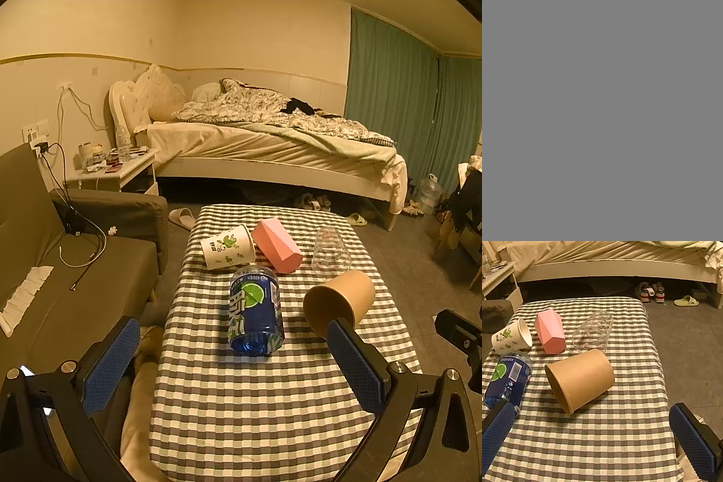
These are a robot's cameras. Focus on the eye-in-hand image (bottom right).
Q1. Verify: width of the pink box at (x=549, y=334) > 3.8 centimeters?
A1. Yes

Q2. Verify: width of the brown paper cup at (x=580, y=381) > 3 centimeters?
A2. Yes

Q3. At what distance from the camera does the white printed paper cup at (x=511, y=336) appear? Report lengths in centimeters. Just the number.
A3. 37.8

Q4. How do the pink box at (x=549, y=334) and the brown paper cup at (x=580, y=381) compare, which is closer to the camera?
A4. brown paper cup

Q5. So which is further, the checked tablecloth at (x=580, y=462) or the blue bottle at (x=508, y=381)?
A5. blue bottle

